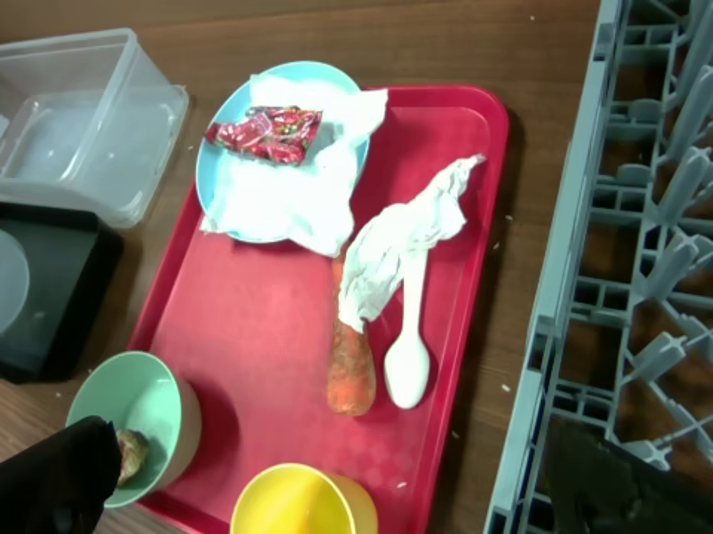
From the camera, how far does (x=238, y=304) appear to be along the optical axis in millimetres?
432

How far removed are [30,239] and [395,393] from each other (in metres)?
0.495

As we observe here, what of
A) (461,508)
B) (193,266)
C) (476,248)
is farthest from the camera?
(193,266)

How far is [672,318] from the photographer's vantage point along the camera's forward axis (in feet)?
1.029

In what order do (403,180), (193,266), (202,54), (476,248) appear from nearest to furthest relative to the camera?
(476,248) < (403,180) < (193,266) < (202,54)

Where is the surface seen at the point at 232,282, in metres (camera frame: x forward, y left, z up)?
(0.443, 0.116, -0.015)

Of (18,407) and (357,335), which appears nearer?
(357,335)

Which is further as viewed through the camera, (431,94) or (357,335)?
(431,94)

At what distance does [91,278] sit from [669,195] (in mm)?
490

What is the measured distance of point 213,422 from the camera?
39.8 centimetres

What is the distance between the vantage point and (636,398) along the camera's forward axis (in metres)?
0.310

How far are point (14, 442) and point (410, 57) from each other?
55.3 cm

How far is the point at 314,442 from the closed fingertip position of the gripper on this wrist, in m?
0.289

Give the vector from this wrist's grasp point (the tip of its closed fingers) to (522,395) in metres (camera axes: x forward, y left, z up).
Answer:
(0.146, -0.087, -0.028)

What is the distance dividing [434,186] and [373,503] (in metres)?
0.245

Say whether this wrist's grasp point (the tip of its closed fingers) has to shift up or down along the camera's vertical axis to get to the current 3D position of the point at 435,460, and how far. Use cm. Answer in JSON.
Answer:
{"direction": "down", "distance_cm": 9.3}

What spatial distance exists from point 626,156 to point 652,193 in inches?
1.55

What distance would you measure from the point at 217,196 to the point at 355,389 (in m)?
0.245

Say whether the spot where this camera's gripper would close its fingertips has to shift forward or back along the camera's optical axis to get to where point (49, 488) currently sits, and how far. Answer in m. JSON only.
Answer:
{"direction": "back", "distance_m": 0.024}

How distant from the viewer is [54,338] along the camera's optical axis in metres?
0.440

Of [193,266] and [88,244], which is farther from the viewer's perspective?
[88,244]

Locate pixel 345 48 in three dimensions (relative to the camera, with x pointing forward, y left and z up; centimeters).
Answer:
(50.8, 1.2, 23.1)

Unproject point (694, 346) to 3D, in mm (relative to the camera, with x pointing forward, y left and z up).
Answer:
(305, -206, -49)

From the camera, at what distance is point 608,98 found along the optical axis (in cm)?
33.0

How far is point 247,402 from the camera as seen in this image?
39.4cm

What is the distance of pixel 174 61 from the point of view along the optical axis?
60.2 centimetres

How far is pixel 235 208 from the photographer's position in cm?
45.2
